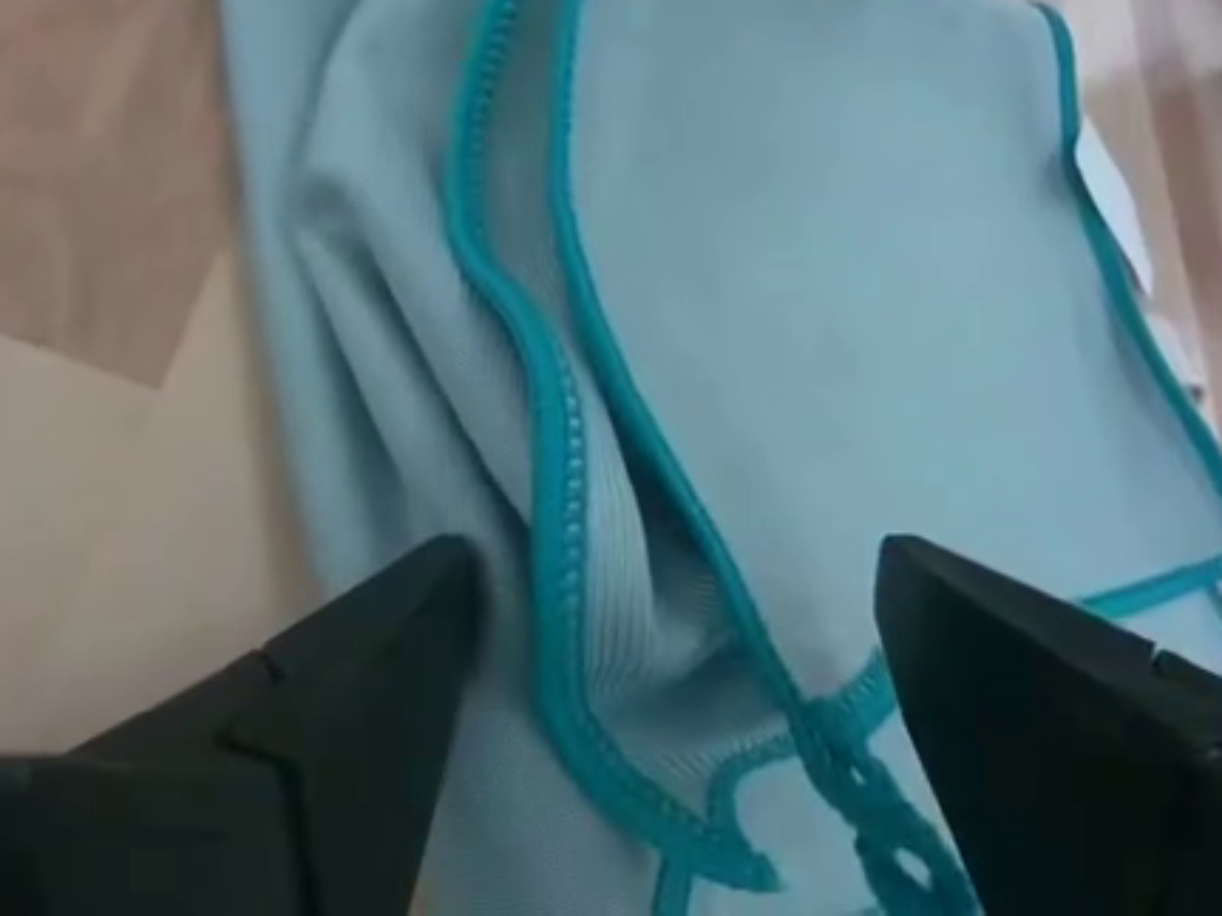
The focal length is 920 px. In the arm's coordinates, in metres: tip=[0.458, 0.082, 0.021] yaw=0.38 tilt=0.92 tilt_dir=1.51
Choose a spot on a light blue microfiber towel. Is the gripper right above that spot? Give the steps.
Light blue microfiber towel: at (707, 324)
Spot straight below the gripper: (606, 593)
Error right in the picture ≈ 0.029 m
Error up in the picture ≈ 0.056 m
Picture right, in the arm's axes = (cos(yaw), sin(yaw)) = (cos(0.38), sin(0.38)) = (0.929, 0.371)
Picture up, in the arm's axes = (-sin(yaw), cos(yaw)) = (-0.371, 0.929)
Move = error right × picture right + error up × picture up = 0.029 × (0.929, 0.371) + 0.056 × (-0.371, 0.929) = (0.006, 0.063) m
Goal = tip + move = (0.458, 0.082) + (0.006, 0.063) = (0.464, 0.145) m
Length of the move = √(0.006² + 0.063²) = 0.063 m
Lined up (within 0.02 m)? 0.063 ≥ 0.02, so no
